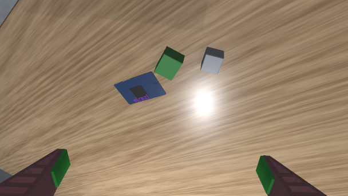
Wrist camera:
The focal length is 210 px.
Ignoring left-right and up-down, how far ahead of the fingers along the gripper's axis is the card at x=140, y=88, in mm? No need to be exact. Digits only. 259
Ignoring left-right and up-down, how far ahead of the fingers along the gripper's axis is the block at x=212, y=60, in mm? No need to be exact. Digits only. 197
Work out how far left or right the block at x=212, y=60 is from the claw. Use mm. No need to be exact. 64 to the right
